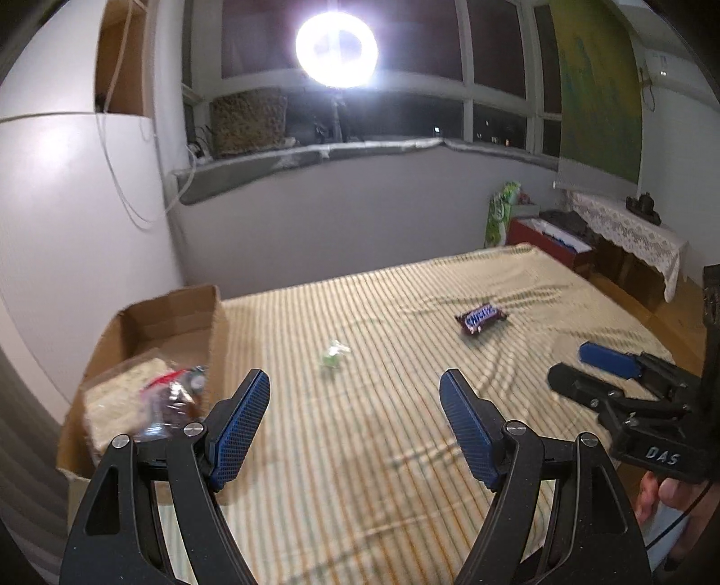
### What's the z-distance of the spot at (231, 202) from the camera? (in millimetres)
I'd say 680 millimetres.

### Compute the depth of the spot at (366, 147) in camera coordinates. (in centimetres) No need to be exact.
71 centimetres.

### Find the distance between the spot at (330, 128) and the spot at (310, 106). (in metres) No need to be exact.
Approximately 0.17 metres.

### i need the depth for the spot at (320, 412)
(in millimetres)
Close to 232 millimetres.

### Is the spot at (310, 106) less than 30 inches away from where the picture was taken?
No.

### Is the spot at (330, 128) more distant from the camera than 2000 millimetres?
No.

